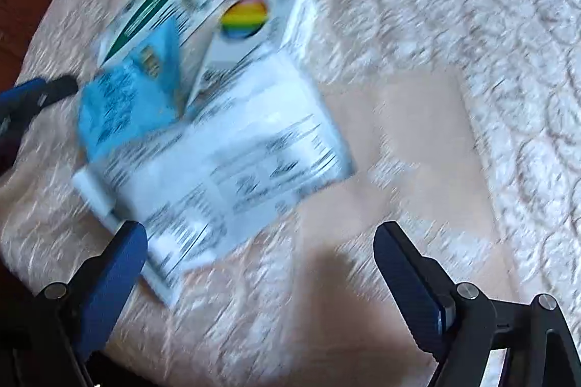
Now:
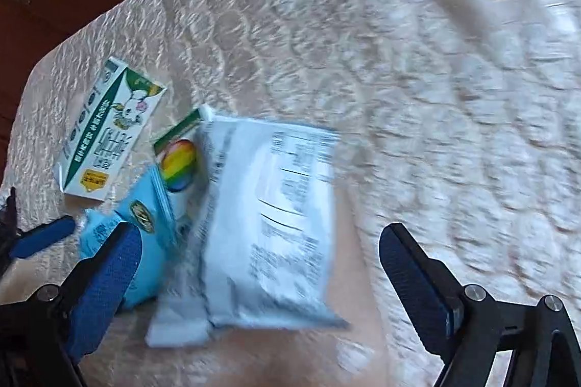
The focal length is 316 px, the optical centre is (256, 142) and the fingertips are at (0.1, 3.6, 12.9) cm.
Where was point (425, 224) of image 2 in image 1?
[524, 113]
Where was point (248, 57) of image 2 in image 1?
out of view
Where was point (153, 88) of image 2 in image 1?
out of view
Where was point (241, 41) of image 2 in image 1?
out of view
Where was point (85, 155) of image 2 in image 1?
[137, 30]
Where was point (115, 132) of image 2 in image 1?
[179, 10]
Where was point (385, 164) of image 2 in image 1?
[484, 55]
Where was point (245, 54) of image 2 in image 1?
out of view
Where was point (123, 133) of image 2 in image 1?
[187, 15]
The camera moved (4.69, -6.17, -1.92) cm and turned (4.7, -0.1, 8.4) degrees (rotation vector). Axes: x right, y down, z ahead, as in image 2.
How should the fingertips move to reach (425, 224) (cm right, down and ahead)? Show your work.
Same point in image 1: (524, 113)
Lens distortion: too large to triangulate
Estimated depth ~ 12.9 cm
Right of the camera ~ 7.9 cm
Down from the camera ~ 3.8 cm
From the fingertips = (right, down, depth) - fingertips = (7.9, 3.8, 12.9) - (0.1, 3.6, 12.9) = (7.8, 0.2, 0.0) cm
Would closing now pinch that exact spot? no
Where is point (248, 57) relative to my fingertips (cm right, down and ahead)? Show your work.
Same point in image 1: out of view, so can't triangulate
Estimated depth ~ 21.6 cm
Right of the camera ~ -0.5 cm
Down from the camera ~ -6.0 cm
From the fingertips = (right, down, depth) - fingertips = (-0.5, -6.0, 21.6) - (0.1, 3.6, 12.9) = (-0.6, -9.6, 8.7) cm
Would closing now pinch that exact spot? no
